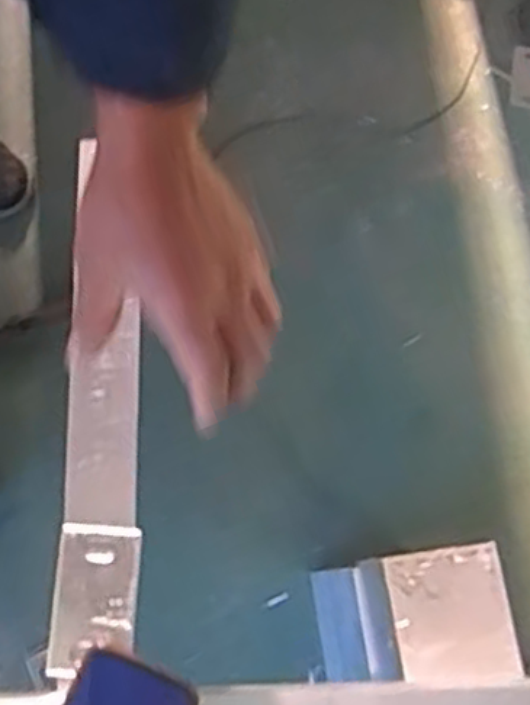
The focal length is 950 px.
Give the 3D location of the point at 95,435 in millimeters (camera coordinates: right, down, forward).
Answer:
(-121, 58, 673)

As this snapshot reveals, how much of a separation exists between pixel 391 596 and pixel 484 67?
0.745m

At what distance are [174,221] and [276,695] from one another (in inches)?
12.55

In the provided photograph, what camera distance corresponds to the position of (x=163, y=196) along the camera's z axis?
1.446ft

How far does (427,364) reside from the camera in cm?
117.1

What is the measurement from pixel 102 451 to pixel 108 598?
0.098 meters

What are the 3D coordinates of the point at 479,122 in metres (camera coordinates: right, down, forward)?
(0.274, -0.297, 1.219)

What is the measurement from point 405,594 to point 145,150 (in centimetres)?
48.6

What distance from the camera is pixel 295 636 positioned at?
108.0 cm

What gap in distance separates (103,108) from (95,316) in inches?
4.21

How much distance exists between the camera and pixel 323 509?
3.692 ft

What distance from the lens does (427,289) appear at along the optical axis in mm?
1177

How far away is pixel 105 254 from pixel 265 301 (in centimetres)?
8.8

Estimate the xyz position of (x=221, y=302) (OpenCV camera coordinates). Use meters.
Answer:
(-0.022, -0.025, 0.468)

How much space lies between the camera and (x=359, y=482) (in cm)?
113.9

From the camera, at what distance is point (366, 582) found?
845mm

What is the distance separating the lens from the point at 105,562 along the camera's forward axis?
648 millimetres

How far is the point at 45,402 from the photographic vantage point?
1.095 metres
